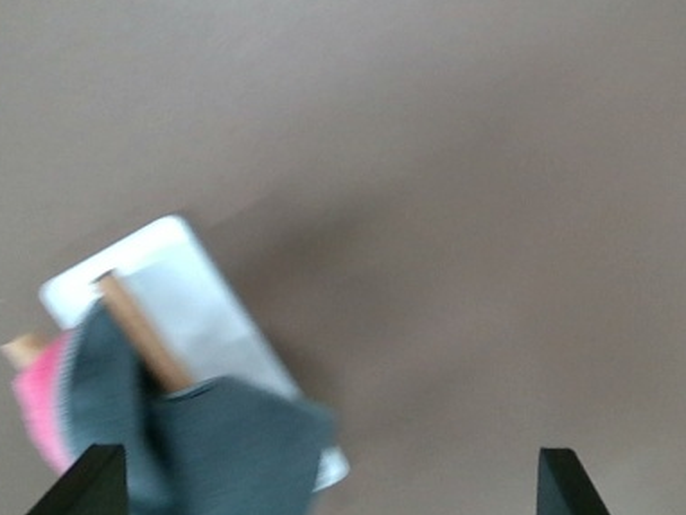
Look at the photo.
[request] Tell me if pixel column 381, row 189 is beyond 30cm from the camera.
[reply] yes
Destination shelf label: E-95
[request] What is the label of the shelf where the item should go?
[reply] E-95
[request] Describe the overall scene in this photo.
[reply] A blurry close view shows a plain brownish-grey surface that fills most of the frame. At the lower left, a pale rounded-corner flat object lies beneath dark grey-green fabric-like material, with a light brown stick-like piece and something bright pink beside it. Two dark gripper tips poke in at the bottom edge.
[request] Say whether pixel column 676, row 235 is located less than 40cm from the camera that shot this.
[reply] no
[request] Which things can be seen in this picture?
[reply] A pale flat object with rounded corners, dark grey-green fabric-like material, light brown stick-like pieces, something pink, and two dark gripper tips on a brownish-grey surface.
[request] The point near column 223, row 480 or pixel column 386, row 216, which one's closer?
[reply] the point near column 223, row 480
